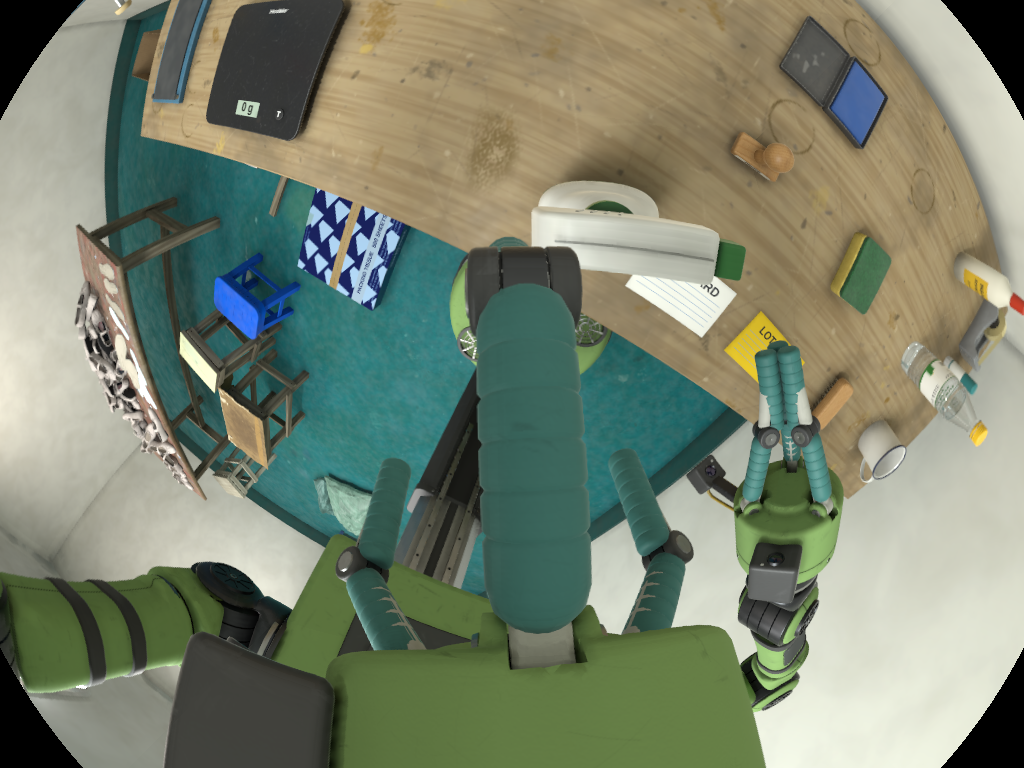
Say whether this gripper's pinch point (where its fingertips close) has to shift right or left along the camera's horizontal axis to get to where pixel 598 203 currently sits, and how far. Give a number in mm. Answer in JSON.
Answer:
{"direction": "right", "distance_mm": 44}

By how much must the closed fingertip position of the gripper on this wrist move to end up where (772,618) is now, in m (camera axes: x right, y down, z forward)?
(0.212, 0.180, 0.048)

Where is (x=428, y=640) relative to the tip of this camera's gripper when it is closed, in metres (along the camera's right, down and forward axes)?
(-0.082, 0.243, 0.141)

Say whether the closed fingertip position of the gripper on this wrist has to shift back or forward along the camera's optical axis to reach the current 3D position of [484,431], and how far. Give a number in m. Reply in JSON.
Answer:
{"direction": "back", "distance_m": 0.089}

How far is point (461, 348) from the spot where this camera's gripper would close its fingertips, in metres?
1.058

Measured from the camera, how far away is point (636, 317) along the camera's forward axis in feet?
1.363

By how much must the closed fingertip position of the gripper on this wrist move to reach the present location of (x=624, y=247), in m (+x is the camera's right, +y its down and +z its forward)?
(0.045, -0.064, -0.005)

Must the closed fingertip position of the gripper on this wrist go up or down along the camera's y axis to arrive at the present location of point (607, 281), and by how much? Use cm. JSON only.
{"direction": "up", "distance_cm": 13.4}

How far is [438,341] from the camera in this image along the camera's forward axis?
4.812ft

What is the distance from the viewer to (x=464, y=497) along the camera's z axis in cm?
62.5

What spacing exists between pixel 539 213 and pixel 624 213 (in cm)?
4.0

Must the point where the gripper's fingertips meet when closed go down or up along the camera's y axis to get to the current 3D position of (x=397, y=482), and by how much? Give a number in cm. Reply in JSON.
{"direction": "down", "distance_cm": 2.9}

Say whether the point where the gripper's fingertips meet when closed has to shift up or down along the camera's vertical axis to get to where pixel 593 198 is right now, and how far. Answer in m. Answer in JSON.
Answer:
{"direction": "up", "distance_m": 0.131}

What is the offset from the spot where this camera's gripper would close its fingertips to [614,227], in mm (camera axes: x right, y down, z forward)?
(41, -72, -7)

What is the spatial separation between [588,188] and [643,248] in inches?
5.72

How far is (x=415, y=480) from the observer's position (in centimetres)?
212.4

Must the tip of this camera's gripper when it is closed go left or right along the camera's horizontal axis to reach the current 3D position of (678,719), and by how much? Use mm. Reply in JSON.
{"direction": "right", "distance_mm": 20}

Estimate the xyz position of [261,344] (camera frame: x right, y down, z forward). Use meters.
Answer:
(-1.398, -0.220, 1.580)

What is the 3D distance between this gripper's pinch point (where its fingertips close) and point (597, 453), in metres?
1.629
